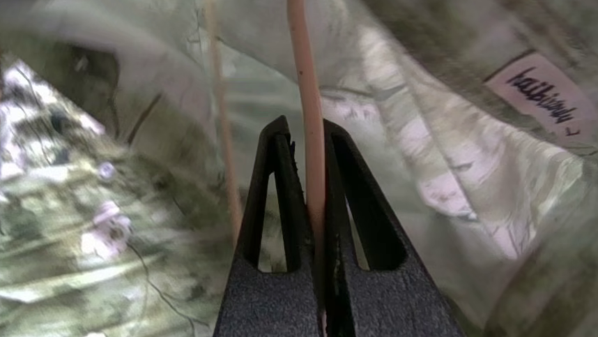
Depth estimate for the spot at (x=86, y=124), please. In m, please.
0.383 meters.
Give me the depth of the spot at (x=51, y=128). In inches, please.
15.3 inches.
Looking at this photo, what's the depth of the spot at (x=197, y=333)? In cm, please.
30.8 centimeters.
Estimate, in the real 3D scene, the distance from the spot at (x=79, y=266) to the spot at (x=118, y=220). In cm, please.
4.4 centimeters.
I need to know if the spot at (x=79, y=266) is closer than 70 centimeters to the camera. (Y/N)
Y.
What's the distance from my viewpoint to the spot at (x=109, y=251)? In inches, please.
13.5 inches.
